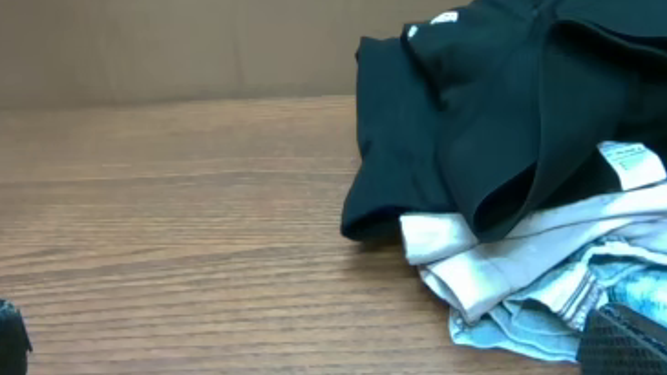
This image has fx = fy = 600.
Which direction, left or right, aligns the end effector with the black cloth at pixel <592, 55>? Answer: right
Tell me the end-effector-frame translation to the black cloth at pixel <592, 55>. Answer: right: 14.4 cm; down: 2.4 cm; forward: 21.1 cm
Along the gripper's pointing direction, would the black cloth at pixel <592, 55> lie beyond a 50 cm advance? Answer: no
